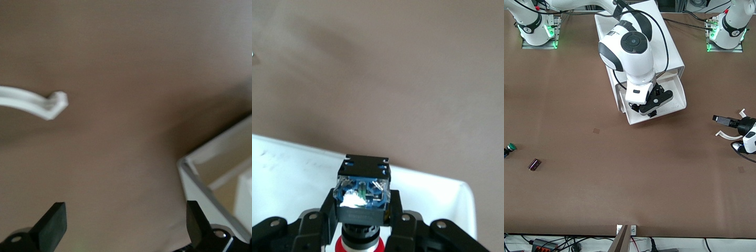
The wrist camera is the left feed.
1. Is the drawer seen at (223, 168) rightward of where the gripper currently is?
yep
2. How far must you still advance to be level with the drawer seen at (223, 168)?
256 millimeters
